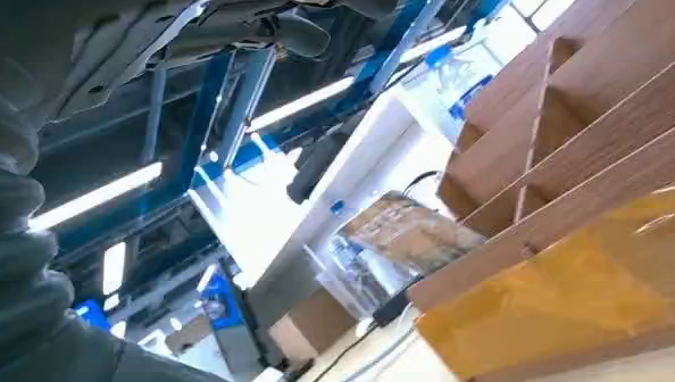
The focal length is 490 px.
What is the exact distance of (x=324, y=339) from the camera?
1.14m

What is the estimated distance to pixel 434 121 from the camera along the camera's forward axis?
58.5cm

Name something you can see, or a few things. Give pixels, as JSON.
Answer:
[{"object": "organiser", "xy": [628, 126]}]

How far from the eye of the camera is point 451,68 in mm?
535

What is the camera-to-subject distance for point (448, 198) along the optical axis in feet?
1.11

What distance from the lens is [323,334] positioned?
1.14m
